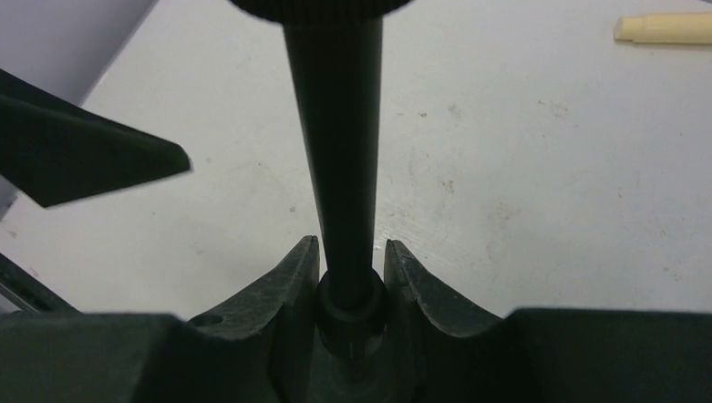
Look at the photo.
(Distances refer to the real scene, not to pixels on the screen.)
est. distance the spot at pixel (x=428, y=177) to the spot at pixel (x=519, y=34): 22 cm
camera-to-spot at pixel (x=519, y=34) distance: 50 cm
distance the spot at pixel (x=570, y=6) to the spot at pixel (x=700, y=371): 59 cm
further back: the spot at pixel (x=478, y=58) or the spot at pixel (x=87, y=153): the spot at pixel (x=478, y=58)
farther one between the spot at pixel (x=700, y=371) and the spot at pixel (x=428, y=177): the spot at pixel (x=428, y=177)
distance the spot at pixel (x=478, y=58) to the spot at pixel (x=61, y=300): 62 cm
